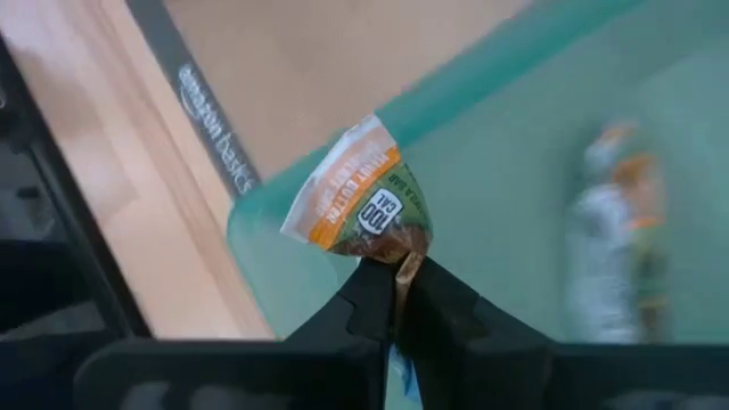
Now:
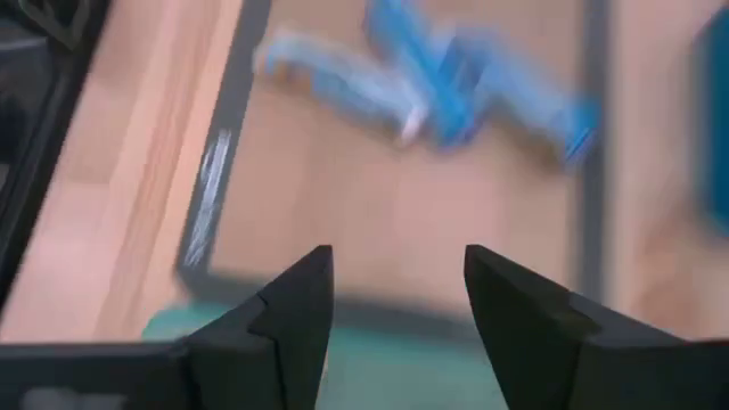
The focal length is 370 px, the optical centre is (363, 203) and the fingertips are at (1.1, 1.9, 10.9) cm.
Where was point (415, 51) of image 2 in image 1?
out of view
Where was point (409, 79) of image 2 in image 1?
out of view
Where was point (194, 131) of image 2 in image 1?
[167, 110]
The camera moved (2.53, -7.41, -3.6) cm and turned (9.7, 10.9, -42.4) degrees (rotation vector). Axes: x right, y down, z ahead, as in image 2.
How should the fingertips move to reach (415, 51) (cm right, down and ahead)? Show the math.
Same point in image 1: out of view, so can't triangulate
Depth by eye ≈ 26.3 cm
Right of the camera = (x - centre x) · depth / focal length = (415 - 363) · 26.3 / 370 = 3.7 cm
Down from the camera = (y - centre y) · depth / focal length = (51 - 203) · 26.3 / 370 = -10.8 cm
From the fingertips = (right, down, depth) - fingertips = (3.7, -10.8, 26.3) - (1.1, 1.9, 10.9) = (2.6, -12.7, 15.4) cm
Between the fingers? no
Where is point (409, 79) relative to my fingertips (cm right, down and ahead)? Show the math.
Same point in image 1: out of view, so can't triangulate
Depth by eye ≈ 26.5 cm
Right of the camera = (x - centre x) · depth / focal length = (409 - 363) · 26.5 / 370 = 3.3 cm
Down from the camera = (y - centre y) · depth / focal length = (79 - 203) · 26.5 / 370 = -8.9 cm
From the fingertips = (right, down, depth) - fingertips = (3.3, -8.9, 26.5) - (1.1, 1.9, 10.9) = (2.2, -10.8, 15.6) cm
Between the fingers? no
